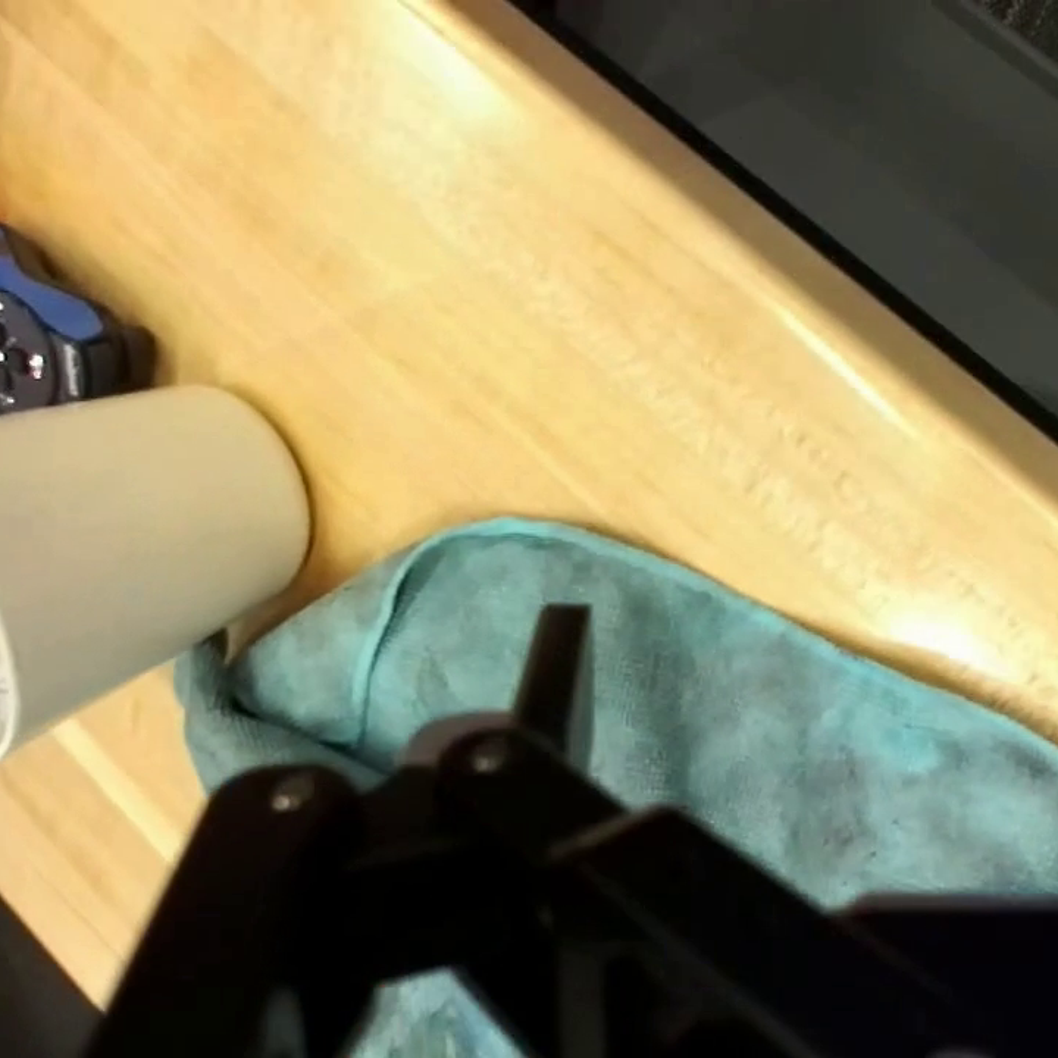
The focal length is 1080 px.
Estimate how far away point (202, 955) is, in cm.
8.5
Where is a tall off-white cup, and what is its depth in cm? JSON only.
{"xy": [74, 544], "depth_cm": 30.1}
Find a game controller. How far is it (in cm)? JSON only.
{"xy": [30, 329], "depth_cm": 36.5}
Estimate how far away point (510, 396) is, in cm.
32.4
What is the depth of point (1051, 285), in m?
1.25
